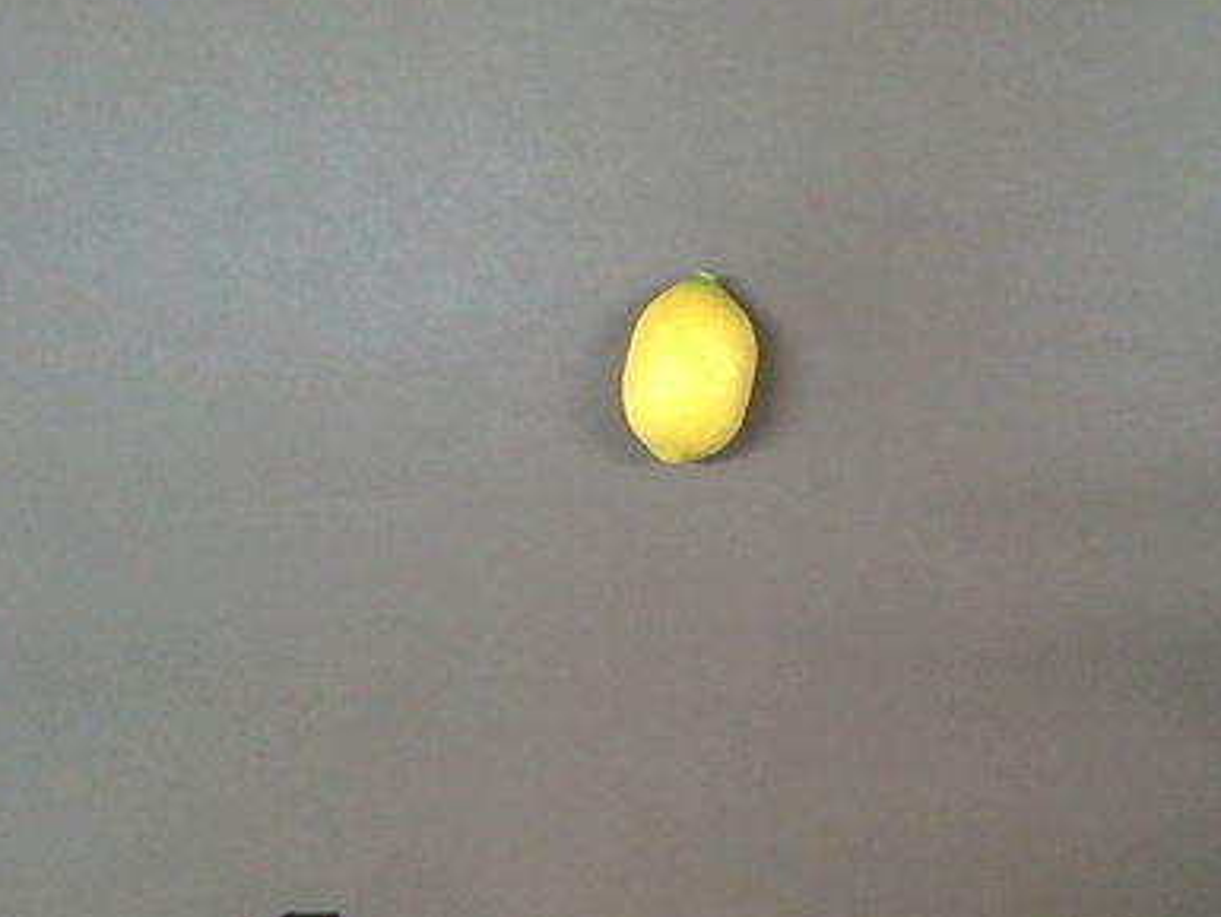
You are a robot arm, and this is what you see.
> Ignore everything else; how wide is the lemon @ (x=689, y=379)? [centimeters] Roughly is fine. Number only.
6
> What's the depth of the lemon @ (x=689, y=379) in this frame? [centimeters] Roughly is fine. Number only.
57
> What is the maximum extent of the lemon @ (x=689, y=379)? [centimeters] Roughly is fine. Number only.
9
